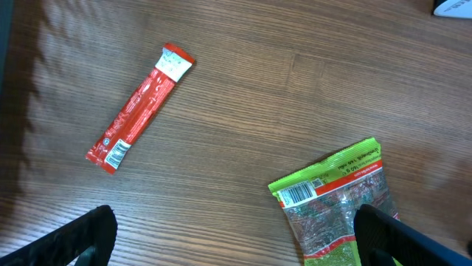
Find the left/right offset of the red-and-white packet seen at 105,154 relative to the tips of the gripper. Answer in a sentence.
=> I'd say 138 mm to the left.
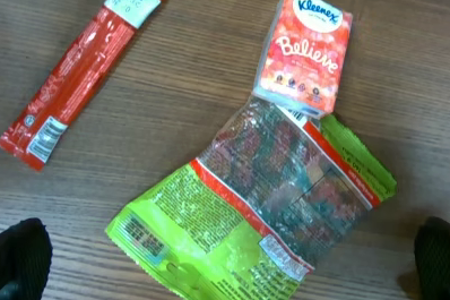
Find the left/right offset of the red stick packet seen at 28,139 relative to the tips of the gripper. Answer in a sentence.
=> I'd say 142 mm to the left.
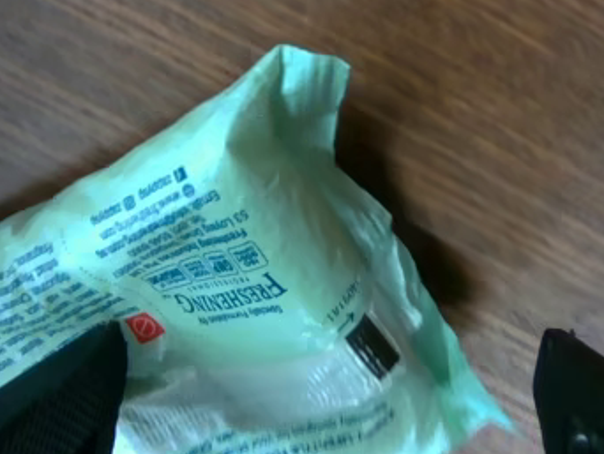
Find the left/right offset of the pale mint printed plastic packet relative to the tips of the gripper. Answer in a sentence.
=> I'd say 14 mm to the left.
